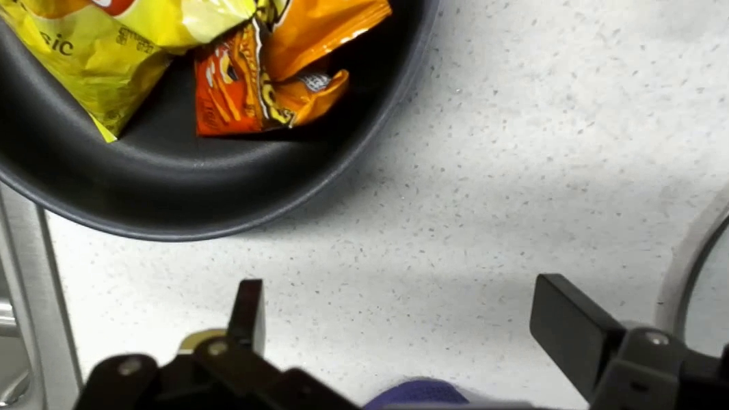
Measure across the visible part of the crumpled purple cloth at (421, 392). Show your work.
Actual size ≈ 5.9 cm
Edge pixels: (373, 397), (458, 389)
Size in the image = √((458 − 373)² + (397 − 389)²) = 85 px
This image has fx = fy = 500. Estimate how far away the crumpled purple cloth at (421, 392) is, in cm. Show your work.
Depth = focal length × actual size / size in the image = 500 × 5.9 / 85 = 34.7 cm
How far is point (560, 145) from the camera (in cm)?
27.5
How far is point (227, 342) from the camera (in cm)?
11.8
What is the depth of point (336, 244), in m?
0.321
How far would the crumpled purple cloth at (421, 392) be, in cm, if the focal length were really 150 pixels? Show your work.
Depth = focal length × actual size / size in the image = 150 × 5.9 / 85 = 10.4 cm
